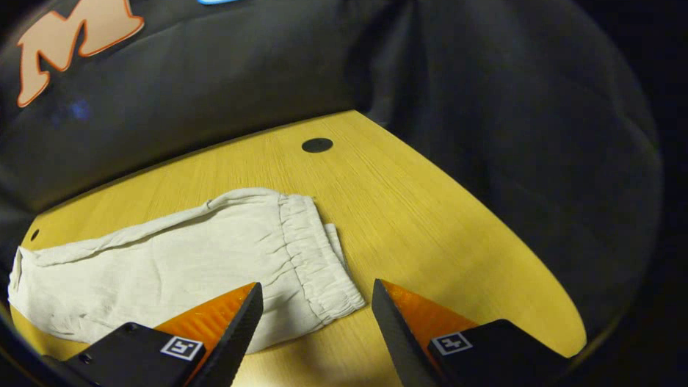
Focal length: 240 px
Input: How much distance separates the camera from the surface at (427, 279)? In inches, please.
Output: About 7.4 inches
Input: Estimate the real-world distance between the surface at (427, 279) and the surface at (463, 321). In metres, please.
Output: About 0.103 metres
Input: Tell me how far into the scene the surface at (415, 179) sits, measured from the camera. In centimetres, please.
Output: About 31.7 centimetres
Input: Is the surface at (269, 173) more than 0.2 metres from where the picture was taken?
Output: Yes
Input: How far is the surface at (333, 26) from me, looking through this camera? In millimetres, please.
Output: About 360 millimetres
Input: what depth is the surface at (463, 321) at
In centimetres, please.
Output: About 8.8 centimetres
